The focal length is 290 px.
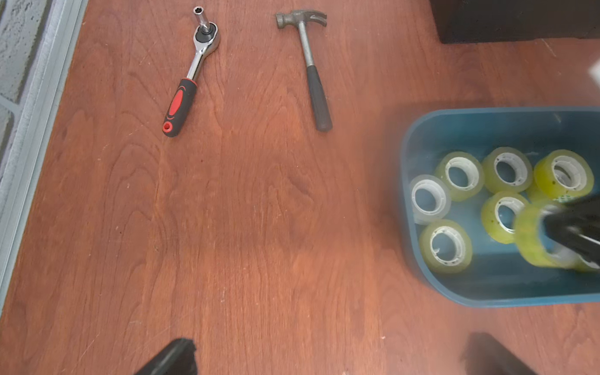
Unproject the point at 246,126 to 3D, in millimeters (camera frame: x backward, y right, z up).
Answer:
(-349, -60, 67)

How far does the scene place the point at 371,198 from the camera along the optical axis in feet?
1.020

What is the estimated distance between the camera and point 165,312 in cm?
29.5

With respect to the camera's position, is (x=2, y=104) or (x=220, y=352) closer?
(x=220, y=352)

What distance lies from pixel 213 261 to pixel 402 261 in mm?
191

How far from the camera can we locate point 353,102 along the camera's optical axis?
349mm

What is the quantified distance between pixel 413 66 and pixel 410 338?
0.300 meters

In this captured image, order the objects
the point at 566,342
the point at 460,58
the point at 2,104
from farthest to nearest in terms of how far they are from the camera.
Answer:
the point at 2,104
the point at 460,58
the point at 566,342

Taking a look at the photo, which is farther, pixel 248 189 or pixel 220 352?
pixel 248 189

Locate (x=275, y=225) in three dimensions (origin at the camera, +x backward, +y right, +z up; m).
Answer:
(-0.311, -0.023, -0.037)

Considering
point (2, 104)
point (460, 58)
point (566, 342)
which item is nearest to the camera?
point (566, 342)

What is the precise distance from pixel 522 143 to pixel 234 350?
1.186 ft

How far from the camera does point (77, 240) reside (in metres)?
0.325

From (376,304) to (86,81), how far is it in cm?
41.7

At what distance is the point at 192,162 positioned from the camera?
340 mm

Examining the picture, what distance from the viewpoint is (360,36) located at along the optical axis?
14.95 inches

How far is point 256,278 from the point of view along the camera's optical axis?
29.7 centimetres

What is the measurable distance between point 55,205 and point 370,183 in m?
0.334

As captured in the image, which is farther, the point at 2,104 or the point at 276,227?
the point at 2,104

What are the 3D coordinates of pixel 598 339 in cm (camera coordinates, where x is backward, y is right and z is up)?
(-24.9, 28.8, -13.7)

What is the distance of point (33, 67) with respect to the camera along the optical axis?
0.433m

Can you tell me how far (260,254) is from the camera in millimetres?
303

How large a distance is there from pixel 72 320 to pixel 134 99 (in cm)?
22.7
